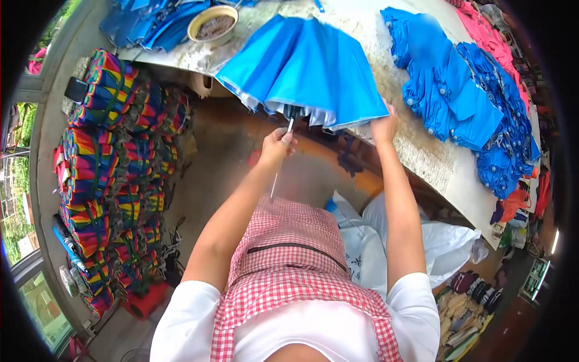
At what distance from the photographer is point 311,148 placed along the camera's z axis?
1190 millimetres

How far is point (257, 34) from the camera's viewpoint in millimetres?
342

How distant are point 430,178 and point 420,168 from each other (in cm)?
6.5

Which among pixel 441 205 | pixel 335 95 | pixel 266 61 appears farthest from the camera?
pixel 441 205

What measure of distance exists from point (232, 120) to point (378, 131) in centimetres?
94.7

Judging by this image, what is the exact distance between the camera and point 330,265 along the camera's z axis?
1.145 feet

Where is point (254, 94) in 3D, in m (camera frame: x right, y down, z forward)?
(-0.063, -0.201, 0.367)

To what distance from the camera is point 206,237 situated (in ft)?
1.00

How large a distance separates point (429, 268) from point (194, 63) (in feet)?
4.43

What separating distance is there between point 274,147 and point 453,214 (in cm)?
189.5

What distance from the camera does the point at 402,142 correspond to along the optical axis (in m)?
0.46

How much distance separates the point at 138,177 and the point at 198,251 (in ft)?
2.50

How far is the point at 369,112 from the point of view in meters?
0.37

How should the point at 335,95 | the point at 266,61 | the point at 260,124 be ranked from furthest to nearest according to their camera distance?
1. the point at 260,124
2. the point at 335,95
3. the point at 266,61

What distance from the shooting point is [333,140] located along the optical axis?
46.31 inches

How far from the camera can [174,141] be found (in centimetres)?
108.3

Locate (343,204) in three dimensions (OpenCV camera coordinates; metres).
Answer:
(0.403, 0.124, 1.192)

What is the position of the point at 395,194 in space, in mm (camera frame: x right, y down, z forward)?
(229, 16, 331)

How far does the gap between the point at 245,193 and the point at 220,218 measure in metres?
0.07

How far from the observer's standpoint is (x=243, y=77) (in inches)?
13.41

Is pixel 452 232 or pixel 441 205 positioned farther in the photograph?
pixel 441 205

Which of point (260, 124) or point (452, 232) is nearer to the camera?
point (452, 232)
